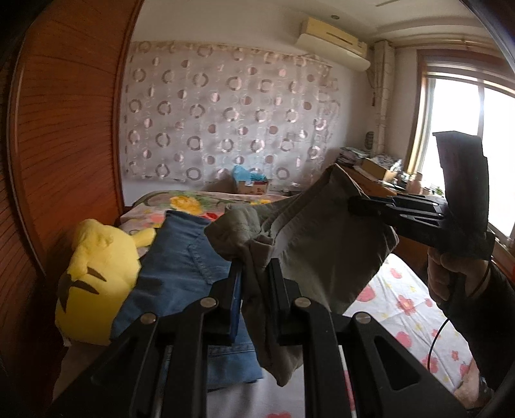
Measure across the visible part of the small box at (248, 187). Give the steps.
Actual size ≈ 30.6 cm
Opposite edges: (236, 187), (267, 187)
Apparent size = 267 - 236 = 31 px
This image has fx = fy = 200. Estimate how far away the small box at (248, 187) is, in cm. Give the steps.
Depth = focal length · actual size / apparent size = 200 · 30.6 / 31 = 197.4 cm
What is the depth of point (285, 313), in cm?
7.3
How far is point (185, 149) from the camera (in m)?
1.783
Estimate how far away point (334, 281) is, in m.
0.168
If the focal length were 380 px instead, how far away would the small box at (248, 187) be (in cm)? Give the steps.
Depth = focal length · actual size / apparent size = 380 · 30.6 / 31 = 375.1 cm
